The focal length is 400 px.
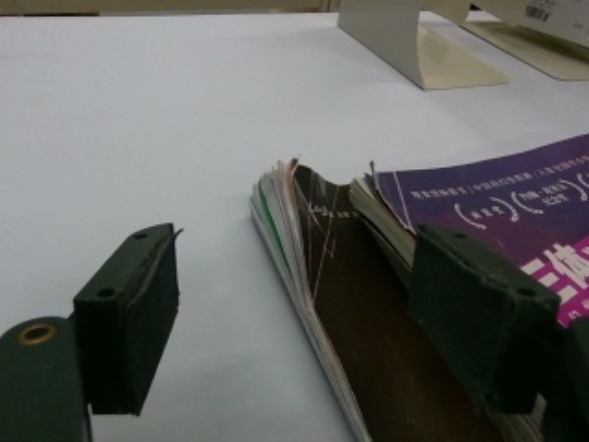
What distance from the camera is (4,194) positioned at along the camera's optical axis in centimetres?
16.6

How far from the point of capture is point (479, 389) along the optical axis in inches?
2.99

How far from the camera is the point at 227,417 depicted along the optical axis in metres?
0.115

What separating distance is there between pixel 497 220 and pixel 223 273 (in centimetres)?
10.6

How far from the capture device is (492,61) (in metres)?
0.351

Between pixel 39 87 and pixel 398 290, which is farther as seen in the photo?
pixel 39 87

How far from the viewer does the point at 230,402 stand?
11.8 cm

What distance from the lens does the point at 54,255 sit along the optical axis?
14.6cm

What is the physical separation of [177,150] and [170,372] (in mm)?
121

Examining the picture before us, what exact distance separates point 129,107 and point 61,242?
109 mm

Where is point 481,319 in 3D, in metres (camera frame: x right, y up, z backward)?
(0.034, -0.018, -0.076)

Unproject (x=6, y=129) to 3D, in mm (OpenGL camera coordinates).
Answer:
(-153, 49, -199)

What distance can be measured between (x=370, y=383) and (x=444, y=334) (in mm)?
39

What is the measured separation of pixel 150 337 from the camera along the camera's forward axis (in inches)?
3.05

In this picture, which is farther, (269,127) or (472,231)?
(269,127)

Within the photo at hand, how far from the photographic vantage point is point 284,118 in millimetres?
241

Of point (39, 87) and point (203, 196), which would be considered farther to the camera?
point (39, 87)

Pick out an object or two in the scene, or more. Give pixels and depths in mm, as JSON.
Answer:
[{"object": "purple cover", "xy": [554, 212], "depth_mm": 169}]
